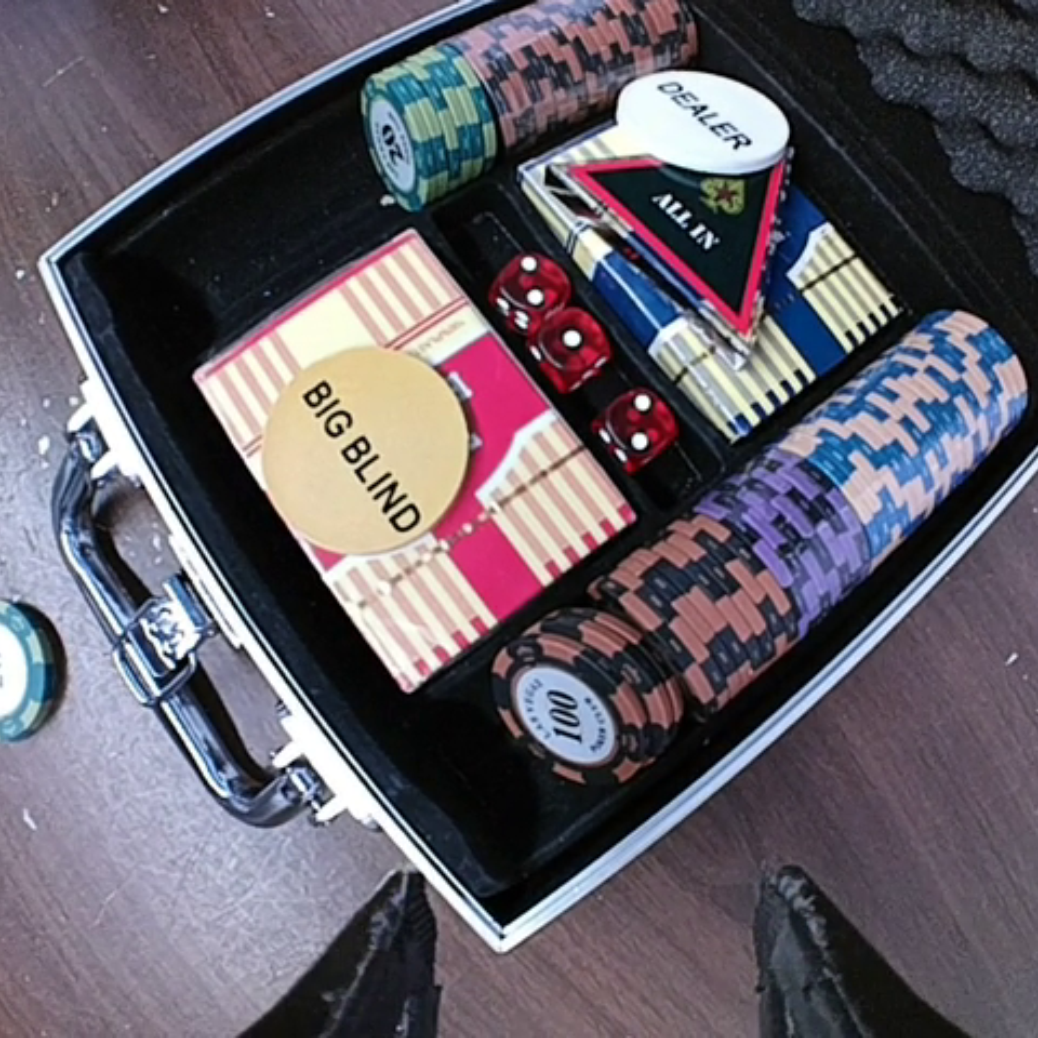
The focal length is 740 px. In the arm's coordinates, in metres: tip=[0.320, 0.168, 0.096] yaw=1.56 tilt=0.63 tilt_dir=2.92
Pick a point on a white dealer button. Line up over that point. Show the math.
White dealer button: pixel (701, 120)
Going straight down, the gripper lands at: (554, 815)
Error right in the picture ~ 0.037 m
Error up in the picture ~ 0.171 m
Picture right, in the arm's axes = (cos(yaw), sin(yaw)) = (cos(1.56), sin(1.56)) = (0.011, 1.000)
Picture up, in the arm's axes = (-sin(yaw), cos(yaw)) = (-1.000, 0.011)
Move = error right * picture right + error up * picture up = 0.037 * (0.011, 1.000) + 0.171 * (-1.000, 0.011) = (-0.171, 0.039) m
Goal = tip + move = (0.320, 0.168) + (-0.171, 0.039) = (0.149, 0.207) m
Distance to move = sqrt((-0.171)**2 + 0.039**2) = 0.175 m
Lined up before moving (within 0.02 m)? 0.175 >= 0.02, so no
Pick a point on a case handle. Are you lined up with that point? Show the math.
Case handle: pixel (141, 649)
Going straight down, the gripper lands at: (554, 815)
Error right in the picture ~ -0.096 m
Error up in the picture ~ 0.036 m
Picture right, in the arm's axes = (cos(yaw), sin(yaw)) = (cos(1.56), sin(1.56)) = (0.011, 1.000)
Picture up, in the arm's axes = (-sin(yaw), cos(yaw)) = (-1.000, 0.011)
Move = error right * picture right + error up * picture up = -0.096 * (0.011, 1.000) + 0.036 * (-1.000, 0.011) = (-0.037, -0.096) m
Goal = tip + move = (0.320, 0.168) + (-0.037, -0.096) = (0.283, 0.072) m
Distance to move = sqrt((-0.037)**2 + (-0.096)**2) = 0.103 m
Lined up (within 0.02 m)? 0.103 >= 0.02, so no
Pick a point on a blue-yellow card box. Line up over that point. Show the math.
Blue-yellow card box: pixel (812, 269)
Going straight down, the gripper lands at: (554, 815)
Error right in the picture ~ 0.069 m
Error up in the picture ~ 0.135 m
Picture right, in the arm's axes = (cos(yaw), sin(yaw)) = (cos(1.56), sin(1.56)) = (0.011, 1.000)
Picture up, in the arm's axes = (-sin(yaw), cos(yaw)) = (-1.000, 0.011)
Move = error right * picture right + error up * picture up = 0.069 * (0.011, 1.000) + 0.135 * (-1.000, 0.011) = (-0.134, 0.070) m
Goal = tip + move = (0.320, 0.168) + (-0.134, 0.070) = (0.186, 0.238) m
Distance to move = sqrt((-0.134)**2 + 0.070**2) = 0.151 m
Lined up before moving (within 0.02 m)? 0.151 >= 0.02, so no
